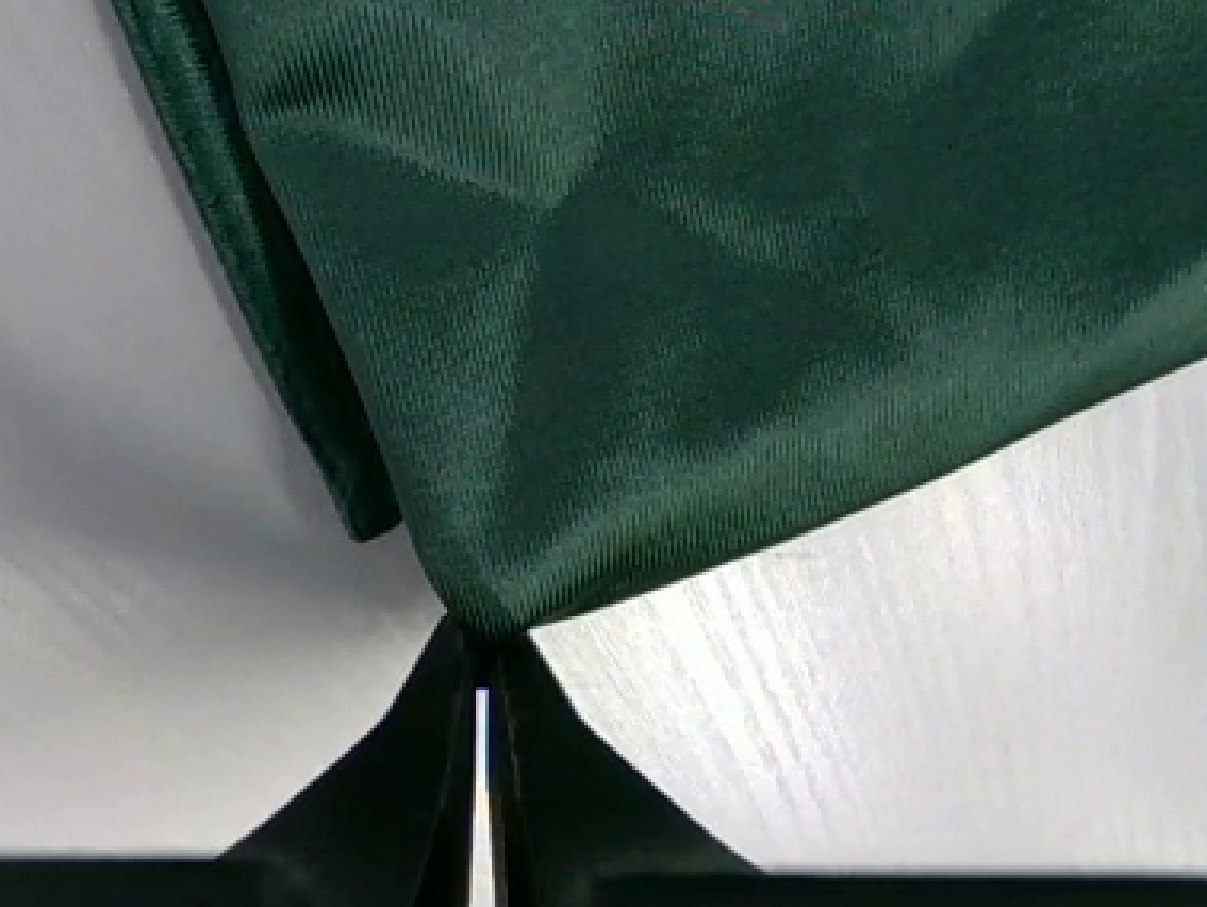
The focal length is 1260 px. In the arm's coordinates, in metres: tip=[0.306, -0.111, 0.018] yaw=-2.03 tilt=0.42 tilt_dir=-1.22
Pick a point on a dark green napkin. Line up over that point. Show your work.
Dark green napkin: pixel (704, 122)
Spot straight below the gripper: (457, 610)
Offset right in the image ≈ 0.025 m
Offset up in the image ≈ 0.059 m
Image right, in the arm's axes = (cos(yaw), sin(yaw)) = (cos(-2.03), sin(-2.03)) = (-0.443, -0.896)
Image up, in the arm's axes = (-sin(yaw), cos(yaw)) = (0.896, -0.443)
Move = offset right * image right + offset up * image up = 0.025 * (-0.443, -0.896) + 0.059 * (0.896, -0.443) = (0.042, -0.049) m
New position = tip + move = (0.306, -0.111) + (0.042, -0.049) = (0.348, -0.160) m
Distance to move = sqrt(0.042^2 + (-0.049)^2) = 0.065 m
Lined up before the move (within 0.02 m)? 0.065 >= 0.02, so no
